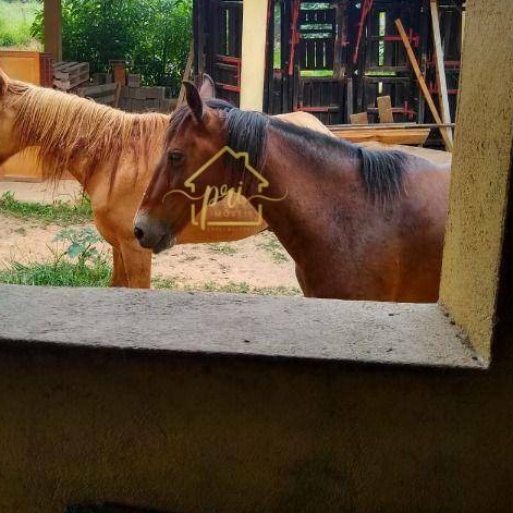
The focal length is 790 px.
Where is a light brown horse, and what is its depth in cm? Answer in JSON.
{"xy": [87, 157], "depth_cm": 430.6}
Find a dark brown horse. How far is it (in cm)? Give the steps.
Pixel: (306, 199)
Endpoints: (162, 149), (441, 247)
Span in pixels = sqrt((441 - 162)**2 + (247 - 149)**2) = 296 px
Actual span ~ 119.6 cm
Depth = focal length * actual span / span in pixels = 790 * 119.6 / 296 = 319.2 cm
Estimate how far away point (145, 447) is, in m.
2.297
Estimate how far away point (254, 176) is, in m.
3.257
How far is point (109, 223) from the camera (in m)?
4.257
